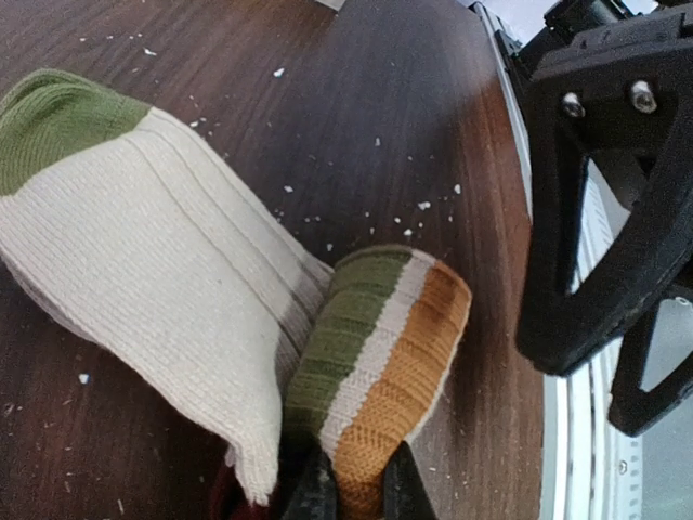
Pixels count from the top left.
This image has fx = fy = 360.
Input: Distance from camera to point (143, 395): does it exceed 2 inches?
1: No
2: Yes
Output: 2
Input: Point (278, 140) and point (105, 194): which is further from the camera?
1: point (105, 194)
2: point (278, 140)
Output: 2
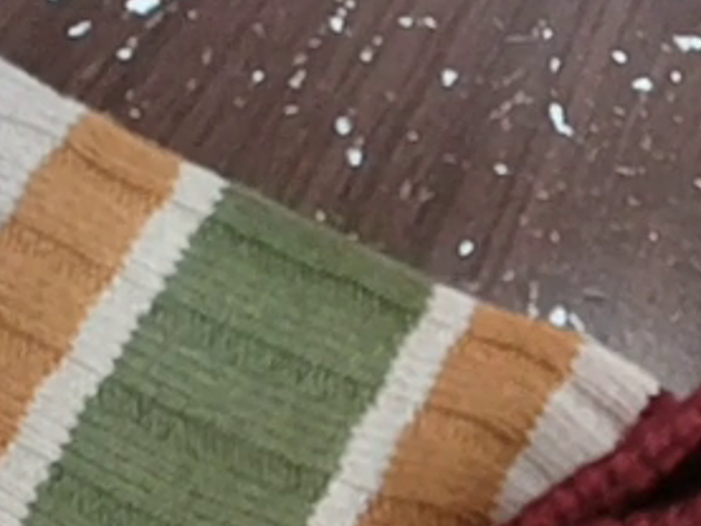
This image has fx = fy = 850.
Input: Distance from camera to point (183, 77): does it exceed 3 inches?
1: Yes
2: No
Output: 1
Input: Point (527, 41) and point (310, 251): which is further from the camera?
1: point (527, 41)
2: point (310, 251)
Output: 1
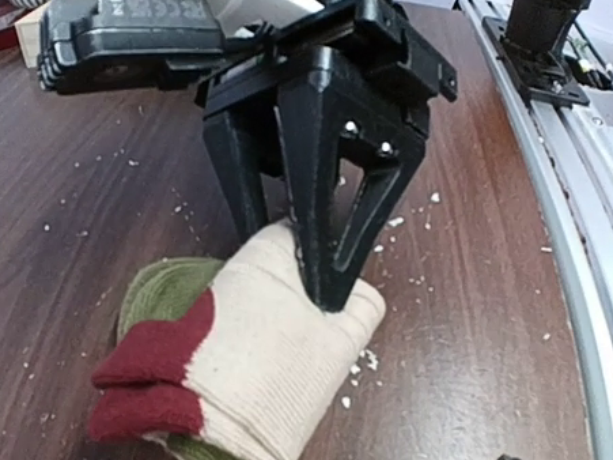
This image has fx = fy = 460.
Input: Distance from camera to point (257, 358): does it exceed 6 inches?
1: Yes
2: No
Output: 2
Input: Point (233, 102) and point (431, 242): which is further from the camera?
1: point (233, 102)
2: point (431, 242)
Output: 2
